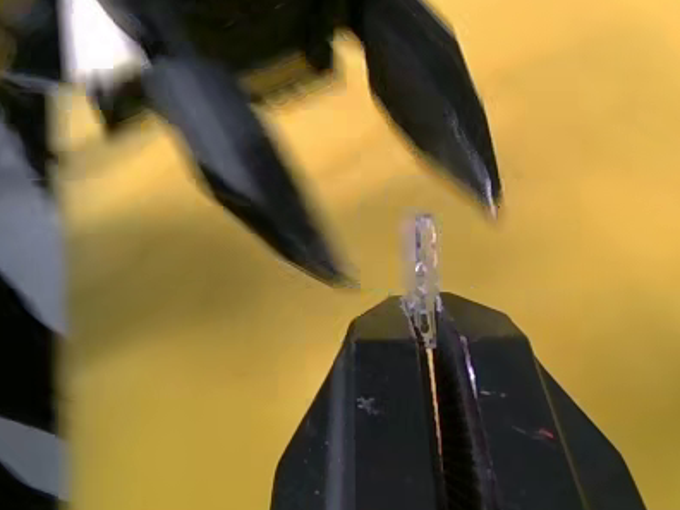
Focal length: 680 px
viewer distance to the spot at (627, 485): 6.2 cm.
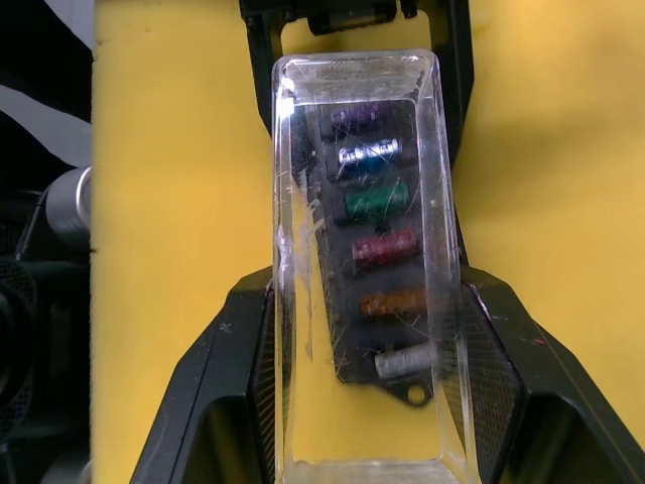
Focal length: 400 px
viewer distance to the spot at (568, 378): 6.1 cm.
